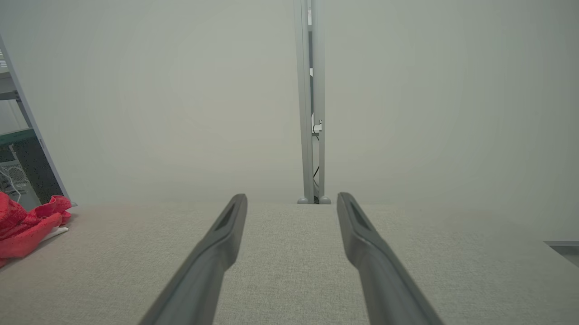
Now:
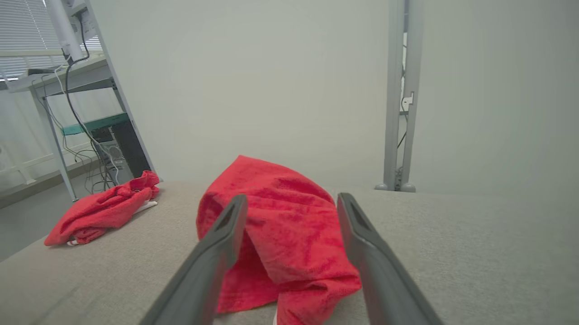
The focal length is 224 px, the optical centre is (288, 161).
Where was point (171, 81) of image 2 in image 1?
[89, 98]
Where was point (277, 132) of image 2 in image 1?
[206, 152]
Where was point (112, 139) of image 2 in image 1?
[13, 159]
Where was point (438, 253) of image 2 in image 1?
[320, 249]
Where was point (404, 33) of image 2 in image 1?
[310, 68]
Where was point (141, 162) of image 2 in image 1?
[50, 186]
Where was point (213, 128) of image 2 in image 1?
[137, 148]
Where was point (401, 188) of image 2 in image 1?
[319, 200]
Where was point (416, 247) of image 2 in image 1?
[305, 246]
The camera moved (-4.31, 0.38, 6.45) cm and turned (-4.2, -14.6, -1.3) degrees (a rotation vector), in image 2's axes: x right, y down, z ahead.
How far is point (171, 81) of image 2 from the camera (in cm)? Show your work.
In image 1: (89, 98)
Lens distortion: too large to triangulate
Depth by eye ≈ 77.8 cm
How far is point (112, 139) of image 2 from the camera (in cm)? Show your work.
In image 1: (13, 159)
Lens distortion: too large to triangulate
Depth by eye ≈ 146.1 cm
